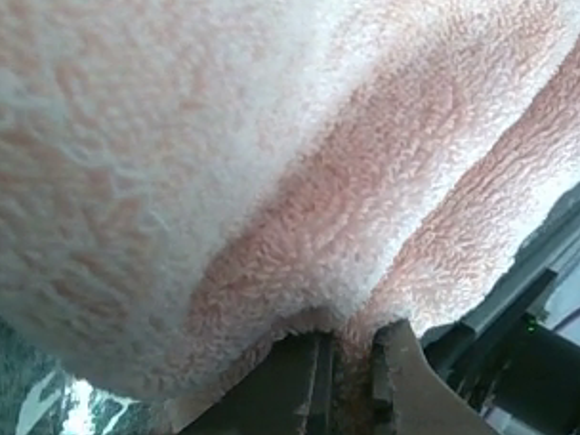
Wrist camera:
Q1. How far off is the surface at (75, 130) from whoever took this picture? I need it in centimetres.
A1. The depth is 7.2 cm.

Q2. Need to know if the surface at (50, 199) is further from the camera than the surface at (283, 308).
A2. no

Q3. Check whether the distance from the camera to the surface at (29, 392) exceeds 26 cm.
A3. no

